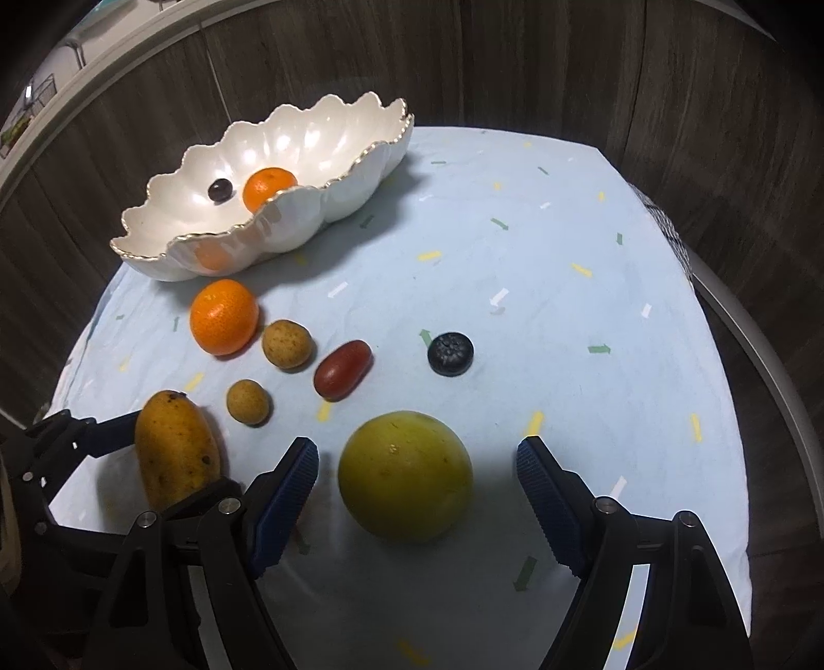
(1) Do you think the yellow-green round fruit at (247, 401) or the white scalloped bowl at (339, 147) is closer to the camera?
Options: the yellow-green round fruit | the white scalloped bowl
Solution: the yellow-green round fruit
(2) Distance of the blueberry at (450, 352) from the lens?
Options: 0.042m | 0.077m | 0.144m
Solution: 0.144m
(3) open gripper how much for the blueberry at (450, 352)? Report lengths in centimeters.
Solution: 2.1cm
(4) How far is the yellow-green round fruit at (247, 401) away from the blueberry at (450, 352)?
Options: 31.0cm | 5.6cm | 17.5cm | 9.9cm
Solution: 9.9cm
